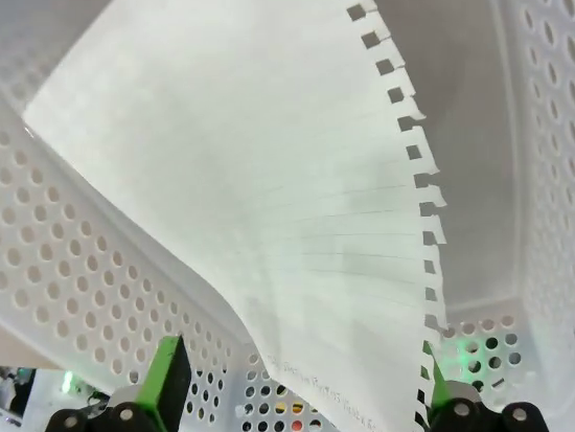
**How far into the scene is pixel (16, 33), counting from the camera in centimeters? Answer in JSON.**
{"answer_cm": 10.7}

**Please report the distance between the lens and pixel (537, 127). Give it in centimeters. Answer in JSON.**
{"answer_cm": 10.6}

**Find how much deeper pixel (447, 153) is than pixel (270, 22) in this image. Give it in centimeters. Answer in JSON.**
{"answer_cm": 2.8}

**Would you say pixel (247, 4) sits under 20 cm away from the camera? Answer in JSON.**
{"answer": true}

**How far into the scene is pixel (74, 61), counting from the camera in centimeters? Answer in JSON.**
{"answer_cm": 11.7}

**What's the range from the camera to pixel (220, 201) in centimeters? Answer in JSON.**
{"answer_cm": 15.9}

